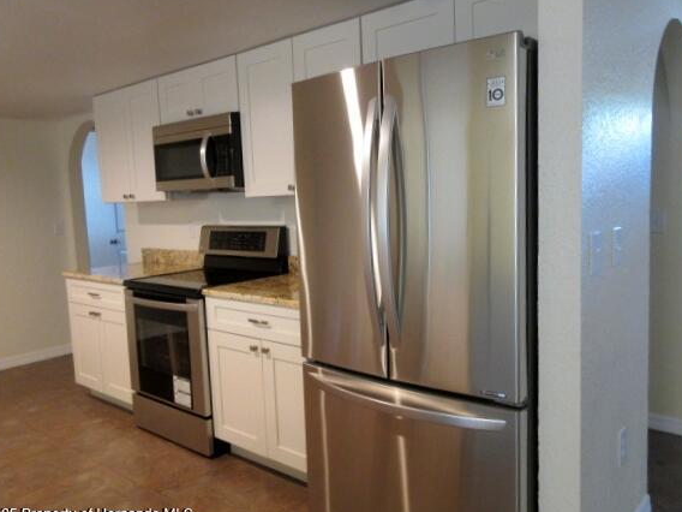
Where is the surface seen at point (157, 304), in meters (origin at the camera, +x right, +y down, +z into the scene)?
(-1.02, 0.27, 3.07)

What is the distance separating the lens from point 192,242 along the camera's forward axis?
158 inches

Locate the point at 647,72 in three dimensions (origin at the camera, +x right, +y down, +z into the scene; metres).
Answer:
(1.12, -0.67, 2.01)

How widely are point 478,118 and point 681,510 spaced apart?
6.21ft

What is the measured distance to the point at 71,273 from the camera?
3.87m

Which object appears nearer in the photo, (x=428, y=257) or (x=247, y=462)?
(x=428, y=257)

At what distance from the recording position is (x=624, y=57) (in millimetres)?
1786

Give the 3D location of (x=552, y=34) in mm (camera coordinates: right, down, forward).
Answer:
(576, -602, 1501)

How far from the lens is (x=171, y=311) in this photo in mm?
3009

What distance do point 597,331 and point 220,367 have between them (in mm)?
1858

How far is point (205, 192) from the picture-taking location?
12.5 ft

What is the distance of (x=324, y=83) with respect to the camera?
6.37 ft

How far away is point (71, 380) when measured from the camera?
14.7 feet

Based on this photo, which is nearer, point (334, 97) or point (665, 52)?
point (334, 97)

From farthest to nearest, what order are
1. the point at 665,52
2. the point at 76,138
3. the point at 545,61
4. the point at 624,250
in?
the point at 76,138 > the point at 665,52 > the point at 624,250 > the point at 545,61

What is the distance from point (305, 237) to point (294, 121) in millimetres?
436

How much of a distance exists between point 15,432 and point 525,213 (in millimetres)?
3411

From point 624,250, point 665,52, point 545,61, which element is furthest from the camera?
point 665,52

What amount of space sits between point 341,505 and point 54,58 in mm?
2743

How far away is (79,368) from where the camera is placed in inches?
156

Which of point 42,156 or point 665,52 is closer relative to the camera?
point 665,52

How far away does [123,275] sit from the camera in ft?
11.7

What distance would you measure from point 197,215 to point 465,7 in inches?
95.4
